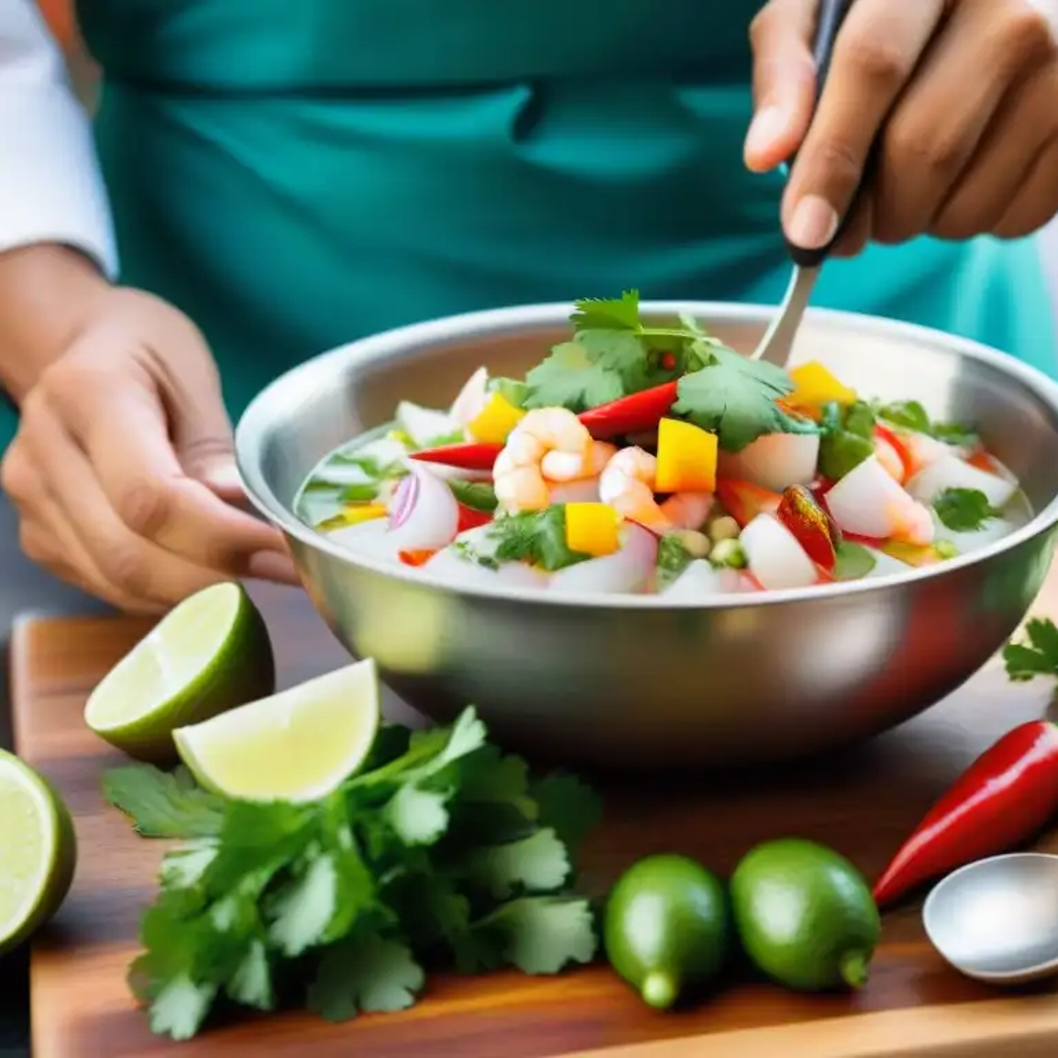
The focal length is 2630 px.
The spot at (584, 418) and the stainless steel bowl seen at (659, 641) are 3.6 inches apart.
Looking through the camera, the stainless steel bowl seen at (659, 641) is about 26.0 inches away.
Between the spot at (463, 343) and the cilantro sprig seen at (358, 880), the one that comes first in depth is the cilantro sprig seen at (358, 880).
In camera coordinates, the spot at (397, 533) has a depth of 28.9 inches.
Of the spot at (584, 418) and the whole green lime seen at (666, 927), the one with the larger depth is the spot at (584, 418).
The red chili pepper seen at (996, 802) has a depth from the camera of 26.9 inches.
Along the camera's viewing axis, the spot at (776, 536) is 27.7 inches out.
